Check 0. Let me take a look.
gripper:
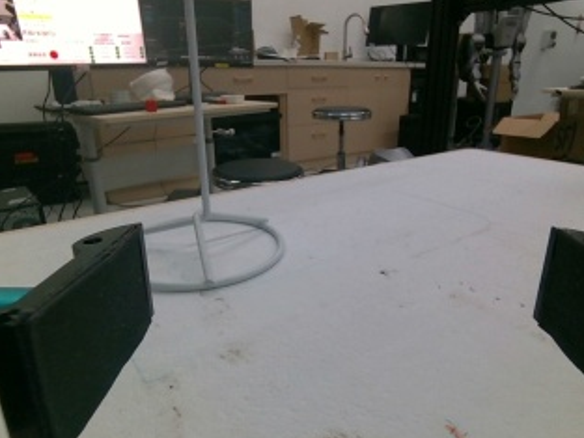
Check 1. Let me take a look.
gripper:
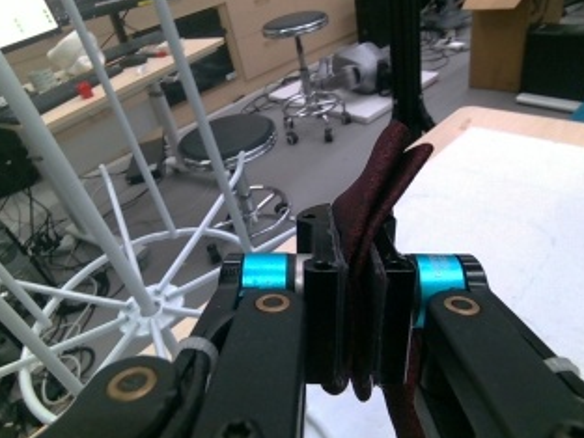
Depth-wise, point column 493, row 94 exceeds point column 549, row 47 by thirty-one centimetres.
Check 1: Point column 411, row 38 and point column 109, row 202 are one hundred fifty-seven centimetres apart.
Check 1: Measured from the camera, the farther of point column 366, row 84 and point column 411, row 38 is point column 366, row 84.
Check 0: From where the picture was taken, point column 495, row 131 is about two hundred twenty-six centimetres away.
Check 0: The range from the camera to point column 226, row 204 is forty-three centimetres.
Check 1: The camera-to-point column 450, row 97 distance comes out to two hundred thirty centimetres.
